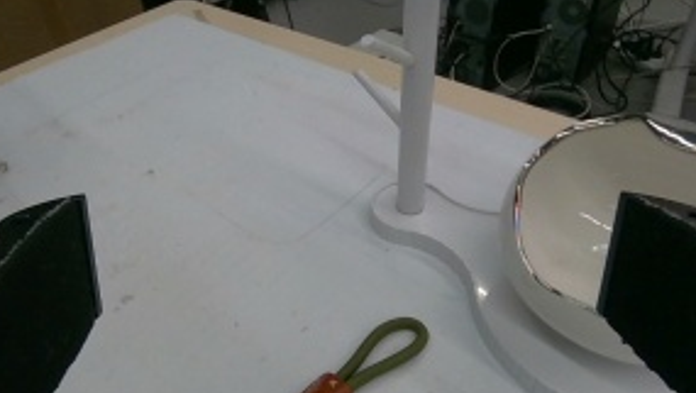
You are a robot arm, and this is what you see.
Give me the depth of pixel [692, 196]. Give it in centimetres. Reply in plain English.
From the lens, pixel [692, 196] is about 30.1 centimetres away.
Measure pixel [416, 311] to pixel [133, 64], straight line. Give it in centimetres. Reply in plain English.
The Euclidean distance from pixel [416, 311] to pixel [133, 64] measures 48.2 centimetres.
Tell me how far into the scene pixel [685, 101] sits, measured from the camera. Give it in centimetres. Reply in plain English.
The camera's distance to pixel [685, 101] comes out to 166.8 centimetres.
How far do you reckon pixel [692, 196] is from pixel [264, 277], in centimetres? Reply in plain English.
Taking depth into account, pixel [692, 196] and pixel [264, 277] are 25.6 centimetres apart.
